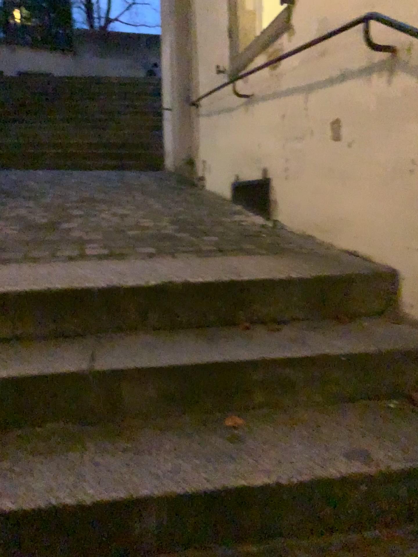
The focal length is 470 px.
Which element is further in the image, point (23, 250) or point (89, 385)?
point (23, 250)

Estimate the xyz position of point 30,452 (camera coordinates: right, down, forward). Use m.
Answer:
(-0.43, 0.43, 1.12)

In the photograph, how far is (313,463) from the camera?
1.08 meters

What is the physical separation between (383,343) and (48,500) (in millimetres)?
1000

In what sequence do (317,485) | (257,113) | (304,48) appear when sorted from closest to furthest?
(317,485) → (304,48) → (257,113)

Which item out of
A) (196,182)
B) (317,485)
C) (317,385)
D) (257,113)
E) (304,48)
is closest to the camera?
(317,485)

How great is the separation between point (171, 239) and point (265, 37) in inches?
54.7

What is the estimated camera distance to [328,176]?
2037 millimetres

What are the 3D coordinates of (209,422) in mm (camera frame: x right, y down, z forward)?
(2, 401, 1246)

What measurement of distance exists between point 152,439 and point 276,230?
1506mm

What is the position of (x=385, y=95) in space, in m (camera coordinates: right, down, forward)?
(0.61, -0.61, 1.60)

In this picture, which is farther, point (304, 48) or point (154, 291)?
point (304, 48)

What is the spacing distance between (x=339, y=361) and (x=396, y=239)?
0.51 metres

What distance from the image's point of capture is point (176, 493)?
1.02 meters

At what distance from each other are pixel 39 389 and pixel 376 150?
136 cm

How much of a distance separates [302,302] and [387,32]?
95cm

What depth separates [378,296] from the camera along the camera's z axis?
165cm

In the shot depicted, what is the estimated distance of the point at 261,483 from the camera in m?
1.04

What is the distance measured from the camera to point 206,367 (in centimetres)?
131

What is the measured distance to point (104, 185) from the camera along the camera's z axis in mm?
4199

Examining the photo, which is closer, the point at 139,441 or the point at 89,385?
the point at 139,441

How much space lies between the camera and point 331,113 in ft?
6.51

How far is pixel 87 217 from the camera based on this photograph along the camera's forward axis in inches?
105
